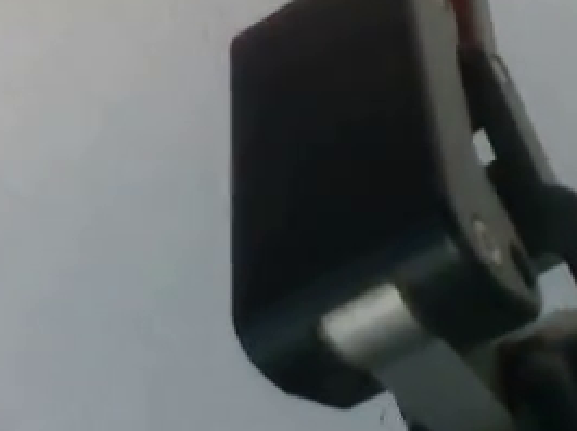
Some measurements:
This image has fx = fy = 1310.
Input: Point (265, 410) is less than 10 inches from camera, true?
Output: no
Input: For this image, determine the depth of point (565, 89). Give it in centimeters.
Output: 57.5 centimeters
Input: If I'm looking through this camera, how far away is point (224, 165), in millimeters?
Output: 637 millimeters
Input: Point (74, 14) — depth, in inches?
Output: 23.7 inches
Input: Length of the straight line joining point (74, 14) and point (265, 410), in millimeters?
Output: 255 millimeters
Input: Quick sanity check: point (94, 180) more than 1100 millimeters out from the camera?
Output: no
